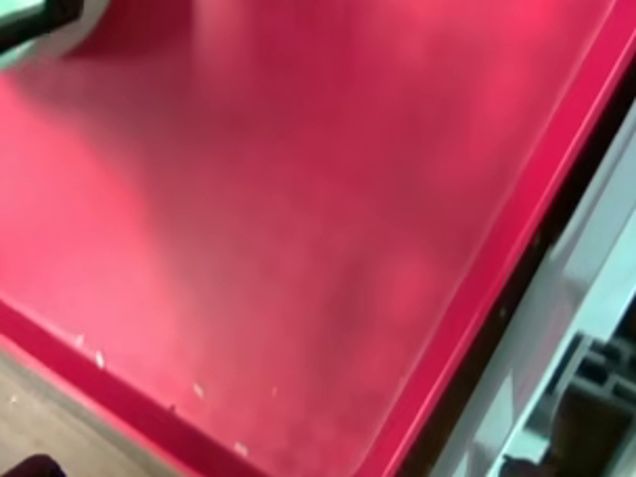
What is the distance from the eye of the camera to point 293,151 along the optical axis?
287mm

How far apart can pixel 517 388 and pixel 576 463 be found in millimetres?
94

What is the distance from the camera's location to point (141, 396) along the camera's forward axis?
0.331m

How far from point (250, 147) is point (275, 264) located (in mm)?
52

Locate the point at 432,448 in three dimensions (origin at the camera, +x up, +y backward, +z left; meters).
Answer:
(-0.089, -0.289, -0.048)

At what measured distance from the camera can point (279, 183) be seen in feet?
0.955

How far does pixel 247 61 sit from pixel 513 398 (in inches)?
6.87

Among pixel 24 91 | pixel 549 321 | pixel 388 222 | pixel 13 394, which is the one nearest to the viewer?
pixel 549 321

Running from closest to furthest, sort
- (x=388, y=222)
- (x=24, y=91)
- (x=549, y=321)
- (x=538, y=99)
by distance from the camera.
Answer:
(x=549, y=321) < (x=538, y=99) < (x=388, y=222) < (x=24, y=91)

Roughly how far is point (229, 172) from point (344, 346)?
91mm

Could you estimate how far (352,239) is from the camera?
28.4 cm

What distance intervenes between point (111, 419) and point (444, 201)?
0.624ft

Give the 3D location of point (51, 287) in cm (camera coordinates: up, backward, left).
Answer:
(-2.5, -34.1, 13.7)

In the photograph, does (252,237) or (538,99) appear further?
(252,237)

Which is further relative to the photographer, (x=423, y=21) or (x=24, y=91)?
(x=24, y=91)

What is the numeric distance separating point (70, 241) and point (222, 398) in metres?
0.109

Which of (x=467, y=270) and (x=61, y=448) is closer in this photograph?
(x=467, y=270)

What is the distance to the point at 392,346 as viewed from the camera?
28.5 cm

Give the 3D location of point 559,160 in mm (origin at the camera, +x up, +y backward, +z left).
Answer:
(27, -243, -84)

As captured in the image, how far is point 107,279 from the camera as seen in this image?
0.328 metres

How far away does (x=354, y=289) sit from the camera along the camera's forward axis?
0.287 meters

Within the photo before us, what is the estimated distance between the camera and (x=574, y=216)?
229mm

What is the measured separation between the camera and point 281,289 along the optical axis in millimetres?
298
